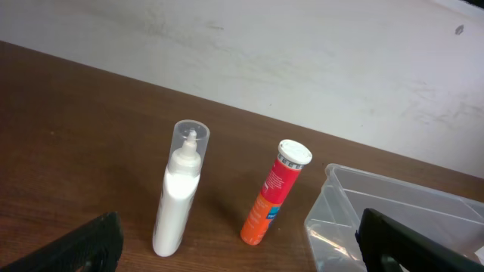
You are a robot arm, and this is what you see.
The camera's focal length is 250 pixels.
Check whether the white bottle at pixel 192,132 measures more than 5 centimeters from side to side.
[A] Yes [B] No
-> B
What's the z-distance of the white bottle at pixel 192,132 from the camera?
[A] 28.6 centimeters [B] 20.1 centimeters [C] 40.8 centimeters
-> B
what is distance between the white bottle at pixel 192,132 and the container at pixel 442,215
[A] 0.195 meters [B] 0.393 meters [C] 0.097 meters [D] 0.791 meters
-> B
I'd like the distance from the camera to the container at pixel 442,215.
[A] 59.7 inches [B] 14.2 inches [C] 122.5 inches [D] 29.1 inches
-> B
